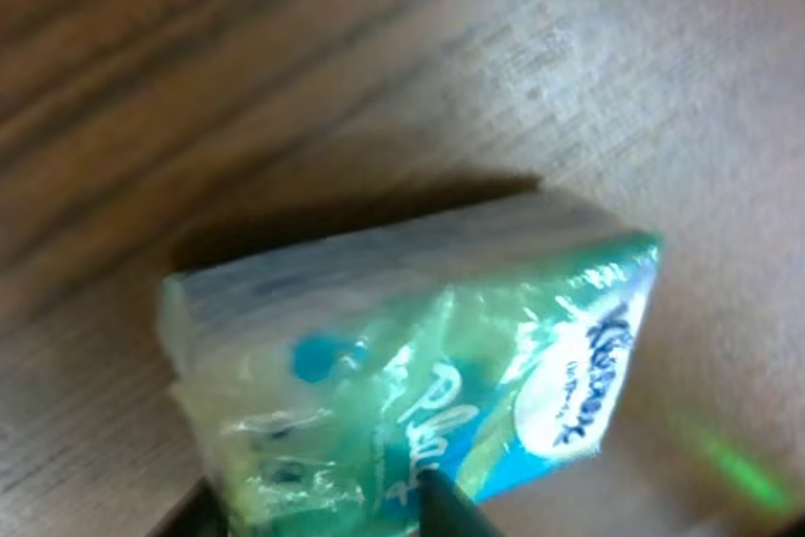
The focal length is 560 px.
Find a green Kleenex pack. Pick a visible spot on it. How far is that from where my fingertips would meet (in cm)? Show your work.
Where the fingertips would meet: pixel (322, 502), depth ≈ 9.5 cm
Green Kleenex pack: pixel (405, 348), depth ≈ 7.4 cm
Forward = object depth − fingertip depth = 7.4 − 9.5 = -2.1 cm
Right of the fingertips ≈ 1.1 cm
Down from the fingertips ≈ -2.8 cm
Straight-line distance = √(forward² + right² + down²) = √((-2.1)² + 1.1² + (-2.8)²) = 3.7 cm
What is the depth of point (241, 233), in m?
0.086
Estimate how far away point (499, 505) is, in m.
0.155
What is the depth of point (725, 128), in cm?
11.3
